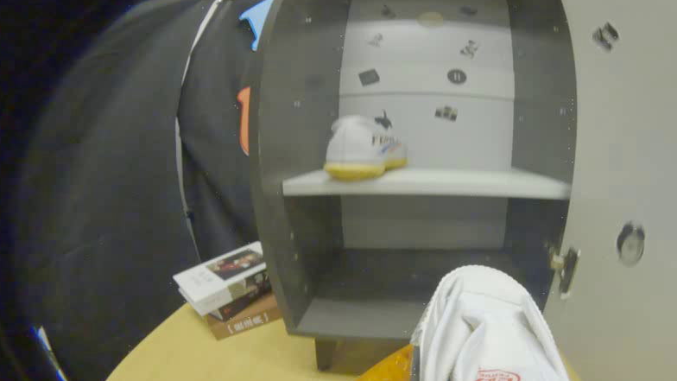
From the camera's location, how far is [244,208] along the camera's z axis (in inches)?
36.22

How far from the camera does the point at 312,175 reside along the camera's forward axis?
0.37 m

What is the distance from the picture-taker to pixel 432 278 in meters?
0.40

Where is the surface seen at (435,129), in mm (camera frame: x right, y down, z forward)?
(179, -142, 507)

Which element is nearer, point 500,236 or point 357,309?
point 357,309

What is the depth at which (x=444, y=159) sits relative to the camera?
511 millimetres

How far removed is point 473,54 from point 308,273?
55.7 centimetres

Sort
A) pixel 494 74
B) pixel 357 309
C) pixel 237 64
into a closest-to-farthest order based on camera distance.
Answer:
pixel 357 309 < pixel 494 74 < pixel 237 64

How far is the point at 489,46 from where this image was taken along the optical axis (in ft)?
1.47

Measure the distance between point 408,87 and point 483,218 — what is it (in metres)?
0.33

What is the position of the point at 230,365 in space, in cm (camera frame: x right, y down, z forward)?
(-22.6, 32.7, 37.6)

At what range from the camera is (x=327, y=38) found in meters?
0.43

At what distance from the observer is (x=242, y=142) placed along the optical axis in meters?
0.89

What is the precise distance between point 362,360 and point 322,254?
212mm

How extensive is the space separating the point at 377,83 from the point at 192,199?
81.4 cm

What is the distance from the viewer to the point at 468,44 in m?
0.46

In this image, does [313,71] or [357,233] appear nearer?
[313,71]
